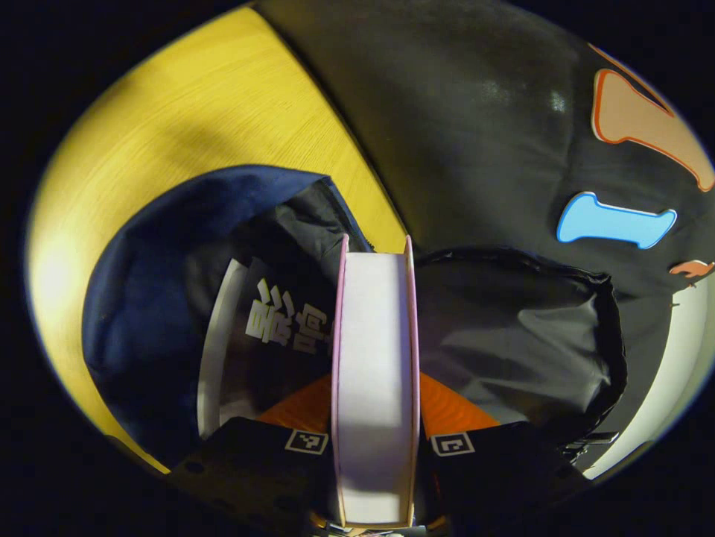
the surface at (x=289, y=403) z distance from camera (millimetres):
97
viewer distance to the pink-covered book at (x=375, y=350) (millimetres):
106
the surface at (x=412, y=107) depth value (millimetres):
212
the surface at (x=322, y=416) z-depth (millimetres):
86
